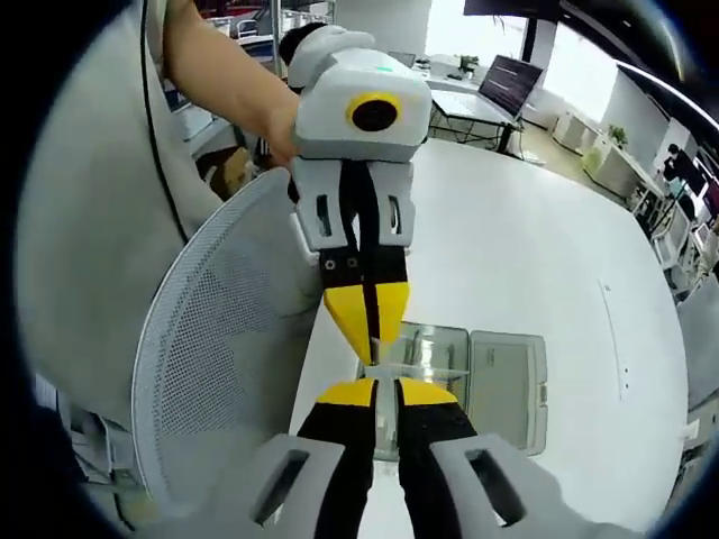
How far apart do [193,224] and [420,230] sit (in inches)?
13.95

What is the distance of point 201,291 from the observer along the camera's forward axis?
20.5 cm

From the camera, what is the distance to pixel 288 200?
0.972 ft

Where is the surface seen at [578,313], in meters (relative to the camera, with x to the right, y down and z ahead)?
(0.377, 0.076, 0.321)

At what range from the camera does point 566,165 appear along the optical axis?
2378 mm

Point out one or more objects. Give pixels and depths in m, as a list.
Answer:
- tabletop (528,258): 0.388 m
- grey fixture (472,382): 0.243 m

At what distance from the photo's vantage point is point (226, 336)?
233 millimetres

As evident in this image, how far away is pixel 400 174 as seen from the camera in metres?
0.149

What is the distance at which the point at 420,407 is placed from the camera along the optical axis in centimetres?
7.6

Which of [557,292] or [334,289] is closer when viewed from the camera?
[334,289]

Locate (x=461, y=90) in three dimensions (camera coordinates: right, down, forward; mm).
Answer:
(764, -1662, 1575)

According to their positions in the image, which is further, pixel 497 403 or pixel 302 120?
pixel 497 403

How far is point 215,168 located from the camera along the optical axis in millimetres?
1189

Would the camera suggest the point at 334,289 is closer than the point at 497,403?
Yes

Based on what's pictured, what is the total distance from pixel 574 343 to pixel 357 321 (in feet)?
1.311

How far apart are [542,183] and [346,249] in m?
0.728

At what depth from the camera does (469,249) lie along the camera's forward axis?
1.290 feet

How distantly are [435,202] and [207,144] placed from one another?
1.851 m
